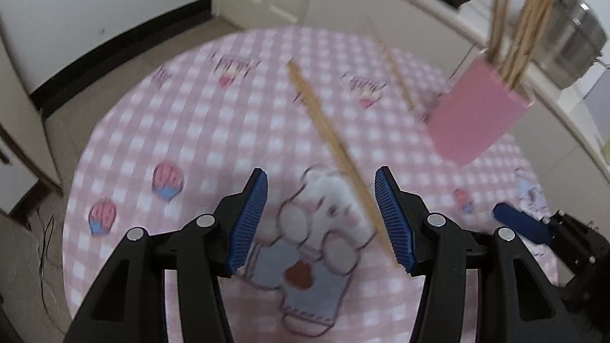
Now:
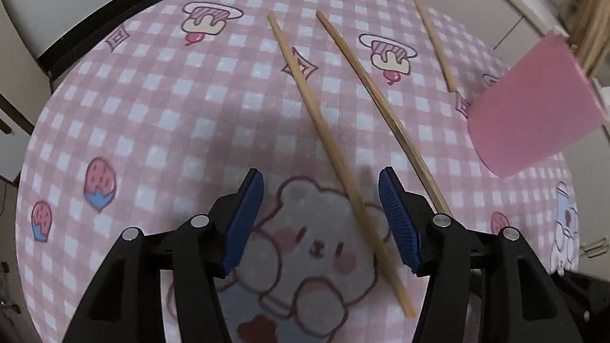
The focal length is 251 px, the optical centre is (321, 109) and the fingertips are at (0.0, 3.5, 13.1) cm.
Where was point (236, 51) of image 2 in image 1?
[260, 89]
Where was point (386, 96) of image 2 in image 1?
[364, 116]
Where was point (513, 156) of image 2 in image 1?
[464, 148]
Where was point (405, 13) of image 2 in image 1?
[374, 55]
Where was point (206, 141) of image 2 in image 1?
[250, 148]
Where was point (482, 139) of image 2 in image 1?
[440, 139]
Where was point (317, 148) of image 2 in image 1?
[324, 148]
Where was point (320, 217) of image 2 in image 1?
[332, 190]
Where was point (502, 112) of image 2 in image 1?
[449, 117]
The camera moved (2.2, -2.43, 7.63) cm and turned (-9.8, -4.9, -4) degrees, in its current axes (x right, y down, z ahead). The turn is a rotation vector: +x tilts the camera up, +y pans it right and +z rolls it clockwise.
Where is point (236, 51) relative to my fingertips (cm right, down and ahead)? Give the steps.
Same point in image 1: (260, 89)
Lens distortion: small
Without the rotation = (260, 89) rotated by (9.8, 4.9, 4) degrees = (284, 42)
Disparity in x = 284 - 236 = 48 px
Pixels from centre = 284 - 321 = -37 px
Depth = (focal length * move right - pixels from centre * move ahead) / disparity = (251 * 2.2 - (-37) * 7.63) / 48 = (552.2 - (-282.31)) / 48 = 834.51 / 48 = 17.4 cm
Right of the camera ≈ -6.3 cm
Down from the camera ≈ -4.3 cm
Offset = (right, down, depth) - fingertips = (-6.3, -4.3, 17.4) - (0.0, 3.5, 13.1) = (-6.3, -7.8, 4.3) cm
Between the fingers? no
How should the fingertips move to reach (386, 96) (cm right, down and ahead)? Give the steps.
Same point in image 1: (364, 116)
Lens distortion: small
Without the rotation = (364, 116) rotated by (9.8, 4.9, 4) degrees = (388, 76)
Disparity in y = 76 - 96 = -20 px
Pixels from centre = 76 - 109 = -33 px
Depth = (focal length * move down - pixels from centre * move ahead) / disparity = (251 * (-2.43) - (-33) * 7.63) / (-20) = (-609.93 - (-251.79)) / (-20) = -358.14 / (-20) = 17.9 cm
Right of the camera ≈ 4.8 cm
Down from the camera ≈ -1.0 cm
Offset = (right, down, depth) - fingertips = (4.8, -1.0, 17.9) - (0.0, 3.5, 13.1) = (4.8, -4.5, 4.8) cm
Between the fingers? no
